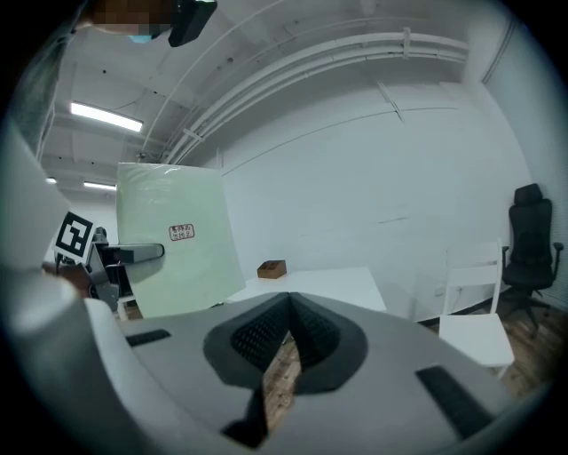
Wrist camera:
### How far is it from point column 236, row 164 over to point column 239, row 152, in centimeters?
20.6 cm

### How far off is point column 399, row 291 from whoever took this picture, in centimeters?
89.2 cm

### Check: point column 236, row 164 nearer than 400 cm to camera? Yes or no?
yes

